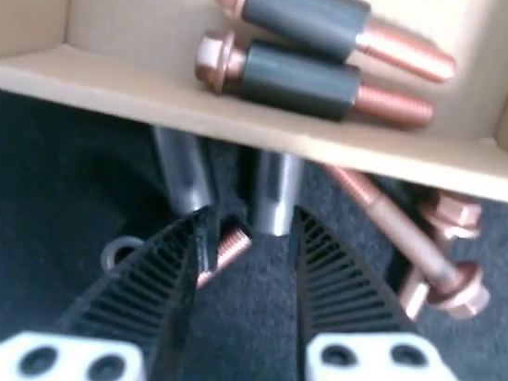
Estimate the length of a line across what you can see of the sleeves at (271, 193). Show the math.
Real size ~ 1.5 cm
Opposite edges: (253, 191), (297, 197)
Size in pixels = sqrt((297 - 253)**2 + (197 - 191)**2) = 44 px
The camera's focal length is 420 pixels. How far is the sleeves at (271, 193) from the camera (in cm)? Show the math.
Depth = focal length * real size / size in pixels = 420 * 1.5 / 44 = 14.3 cm
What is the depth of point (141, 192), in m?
0.163
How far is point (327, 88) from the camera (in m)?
0.131
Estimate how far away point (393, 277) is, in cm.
16.4
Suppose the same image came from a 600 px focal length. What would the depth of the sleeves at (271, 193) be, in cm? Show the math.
Depth = focal length * real size / size in pixels = 600 * 1.5 / 44 = 20.5 cm
